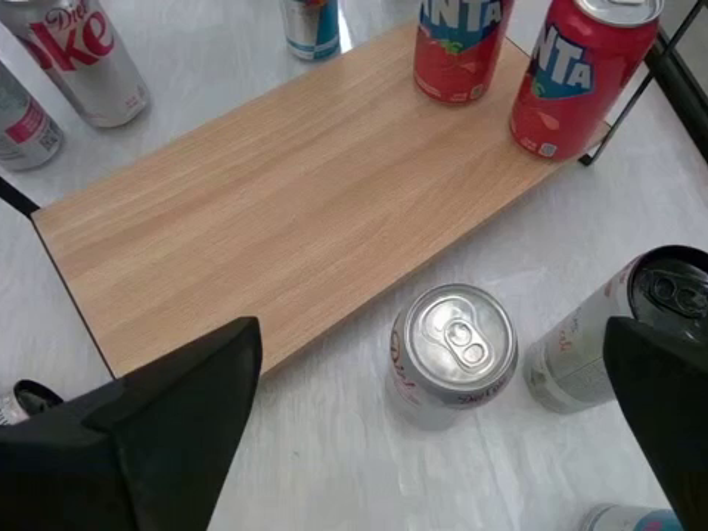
How far is the surface at (267, 432) from me, looking through this camera?
[A] 759 mm [B] 217 mm [C] 500 mm [D] 330 mm
Answer:
[D] 330 mm
camera to the surface at (320, 258) distance pls
[A] 682 mm [B] 329 mm
Answer:
[B] 329 mm
Quick check: how far is the surface at (320, 258) from the surface at (211, 235)?
[A] 46 mm [B] 78 mm
Answer:
[B] 78 mm
How far off is the surface at (407, 179) from the surface at (547, 415)?
[A] 423 mm [B] 196 mm
Answer:
[B] 196 mm
What's the distance to the surface at (27, 71) from the camera position?
[A] 471 mm [B] 228 mm
Answer:
[A] 471 mm
